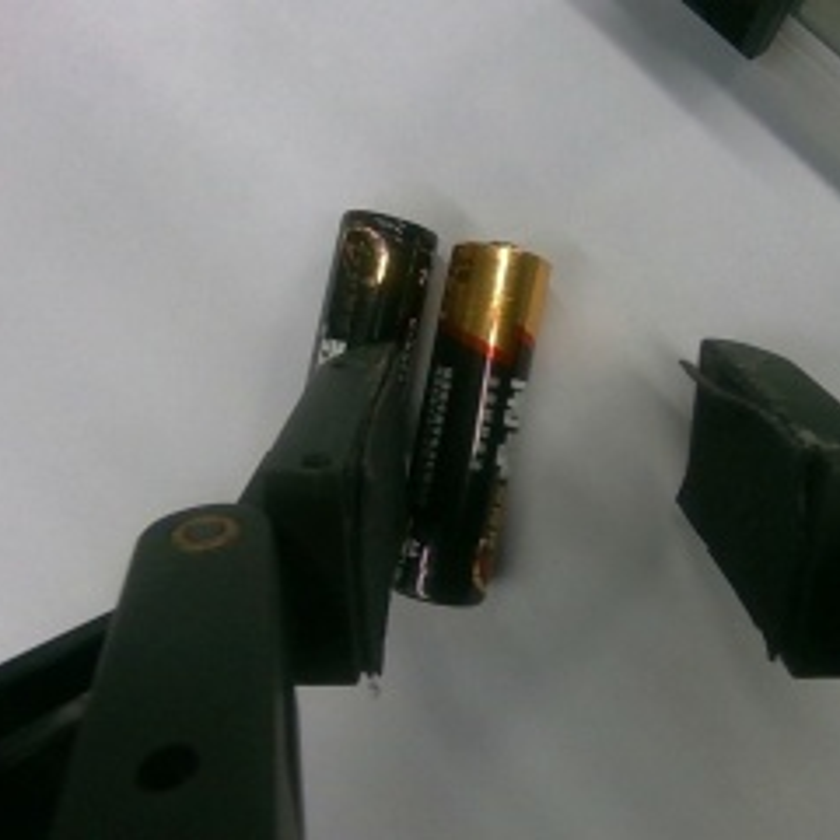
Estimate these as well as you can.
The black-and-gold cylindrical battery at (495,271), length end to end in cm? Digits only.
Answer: 4.7
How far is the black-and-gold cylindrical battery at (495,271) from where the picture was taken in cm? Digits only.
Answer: 10.3
